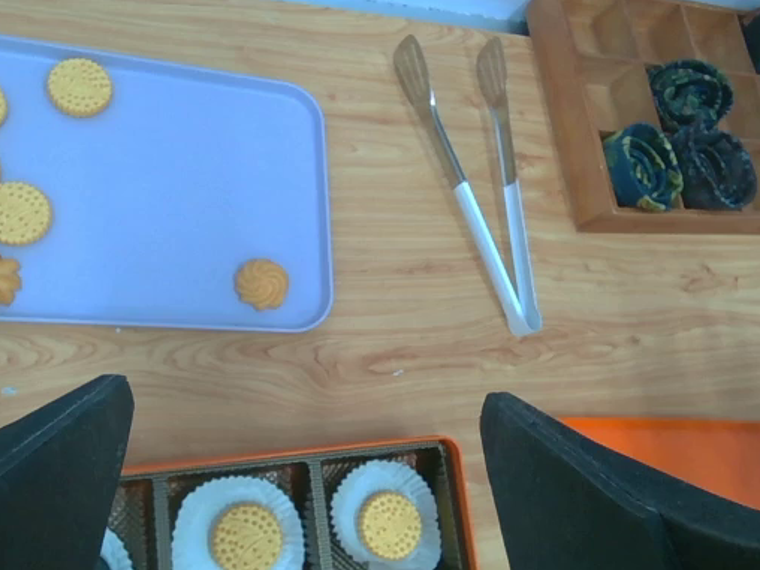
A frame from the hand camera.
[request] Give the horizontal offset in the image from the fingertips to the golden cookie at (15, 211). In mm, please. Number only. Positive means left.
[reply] 209
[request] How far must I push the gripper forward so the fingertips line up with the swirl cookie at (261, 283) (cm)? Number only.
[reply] 25.8
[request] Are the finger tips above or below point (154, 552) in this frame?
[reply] above
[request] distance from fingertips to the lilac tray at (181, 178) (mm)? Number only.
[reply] 395
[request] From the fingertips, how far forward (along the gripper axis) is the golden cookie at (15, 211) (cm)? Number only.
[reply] 26.2
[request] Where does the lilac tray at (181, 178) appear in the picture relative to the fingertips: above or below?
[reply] above
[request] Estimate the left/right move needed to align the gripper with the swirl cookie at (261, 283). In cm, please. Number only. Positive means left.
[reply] 3.9
